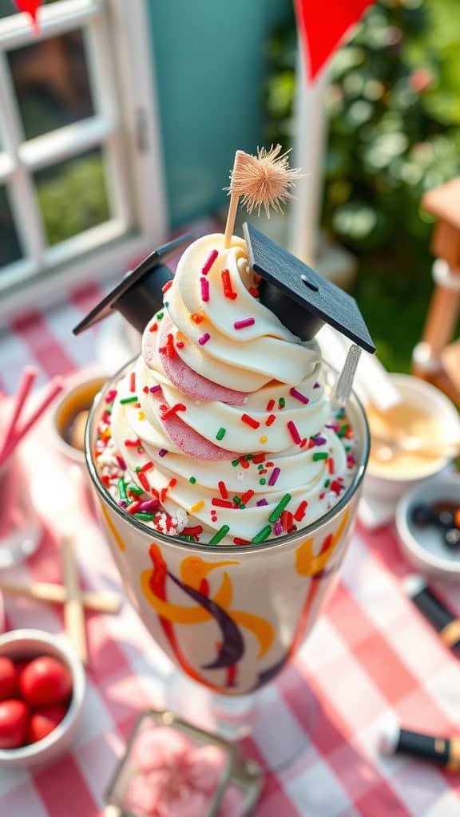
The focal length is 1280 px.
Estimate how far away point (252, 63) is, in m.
0.79
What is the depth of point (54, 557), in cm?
58.3
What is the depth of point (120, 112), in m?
0.72
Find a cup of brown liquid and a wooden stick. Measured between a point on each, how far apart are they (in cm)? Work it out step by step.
Cup of brown liquid: pixel (414, 427), depth ≈ 61.3 cm
Wooden stick: pixel (73, 601), depth ≈ 55.7 cm
Difference across the image ≈ 17.3 cm
Depth difference = 61.3 − 55.7 = 5.6 cm
Total distance = √(difference across the image² + depth difference²) = √(17.3² + 5.6²) = 18.2 cm
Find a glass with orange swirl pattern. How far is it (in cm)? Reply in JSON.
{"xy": [228, 582], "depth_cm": 41.2}
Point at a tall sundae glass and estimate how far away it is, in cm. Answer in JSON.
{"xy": [230, 463], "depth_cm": 41.5}
